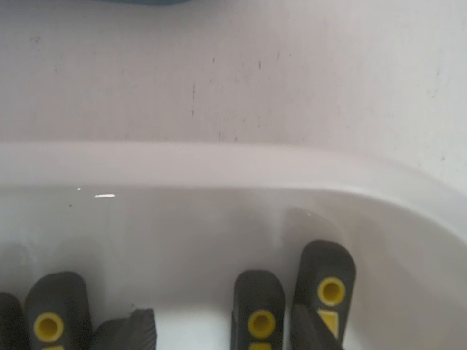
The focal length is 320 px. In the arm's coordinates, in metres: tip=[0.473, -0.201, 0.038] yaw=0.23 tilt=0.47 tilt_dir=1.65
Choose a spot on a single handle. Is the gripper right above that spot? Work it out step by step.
Single handle: at (259, 324)
Where the gripper would land: (196, 283)
Offset right in the image: about 0.017 m
Offset up in the image: about -0.003 m
Image right, in the arm's axes = (cos(yaw), sin(yaw)) = (cos(0.23), sin(0.23)) = (0.974, 0.228)
Image up, in the arm's axes = (-sin(yaw), cos(yaw)) = (-0.228, 0.974)
Move = offset right * image right + offset up * image up = 0.017 * (0.974, 0.228) + (-0.003) * (-0.228, 0.974) = (0.017, 0.001) m
New position = tip + move = (0.473, -0.201) + (0.017, 0.001) = (0.490, -0.200) m
Distance to move = sqrt(0.017^2 + 0.001^2) = 0.017 m
Lined up (within 0.02 m)? 0.017 < 0.02, so yes
